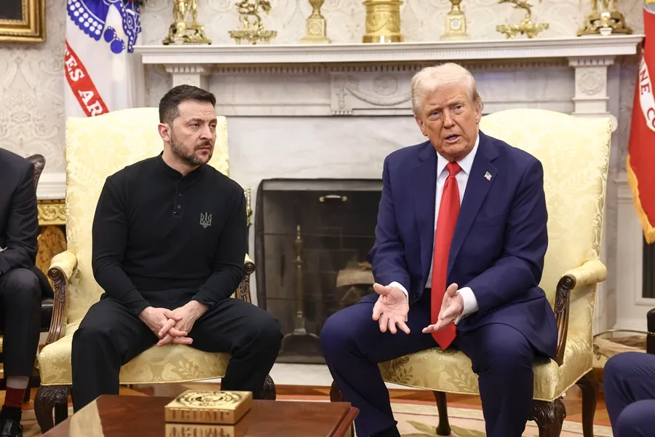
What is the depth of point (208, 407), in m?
2.00
